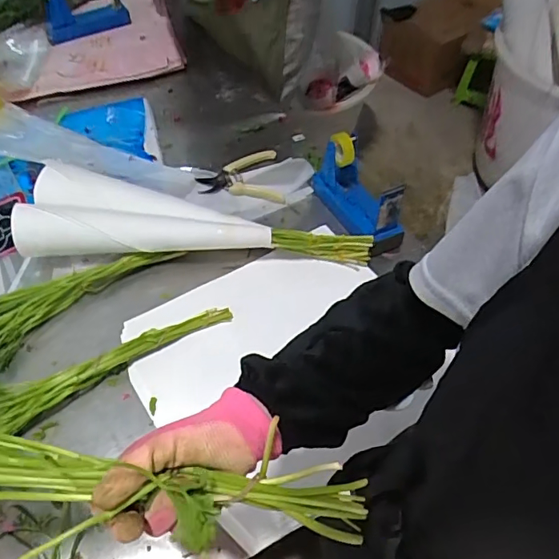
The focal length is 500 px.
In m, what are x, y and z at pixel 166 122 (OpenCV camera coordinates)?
(-0.252, -0.342, 1.130)

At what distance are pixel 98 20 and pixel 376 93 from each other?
1.172 metres

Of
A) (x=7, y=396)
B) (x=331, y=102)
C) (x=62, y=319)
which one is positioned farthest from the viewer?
(x=331, y=102)

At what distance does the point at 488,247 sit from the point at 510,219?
0.024 meters

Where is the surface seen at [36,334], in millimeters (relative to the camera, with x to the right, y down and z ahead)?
(-376, 85, 744)

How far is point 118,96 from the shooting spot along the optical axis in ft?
3.752

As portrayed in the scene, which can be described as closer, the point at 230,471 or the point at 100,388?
the point at 230,471

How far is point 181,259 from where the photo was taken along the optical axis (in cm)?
83.1

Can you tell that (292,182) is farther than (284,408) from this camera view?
Yes

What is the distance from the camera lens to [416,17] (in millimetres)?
2601

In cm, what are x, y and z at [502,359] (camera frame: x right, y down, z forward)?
(12.0, 4.5, 28.0)

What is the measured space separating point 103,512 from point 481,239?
0.957ft

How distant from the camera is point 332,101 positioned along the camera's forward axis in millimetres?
1866

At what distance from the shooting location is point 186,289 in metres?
0.828

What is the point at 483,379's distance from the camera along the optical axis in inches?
11.60

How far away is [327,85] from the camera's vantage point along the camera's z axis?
1.923 metres

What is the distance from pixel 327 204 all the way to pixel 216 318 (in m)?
0.318

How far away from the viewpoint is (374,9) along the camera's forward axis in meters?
2.403

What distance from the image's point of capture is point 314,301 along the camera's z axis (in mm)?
846

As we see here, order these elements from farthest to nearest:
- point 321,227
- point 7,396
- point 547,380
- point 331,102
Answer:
point 331,102 → point 321,227 → point 7,396 → point 547,380

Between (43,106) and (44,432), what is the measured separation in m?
0.801

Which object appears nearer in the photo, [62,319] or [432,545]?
[432,545]

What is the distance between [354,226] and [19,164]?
0.656 m
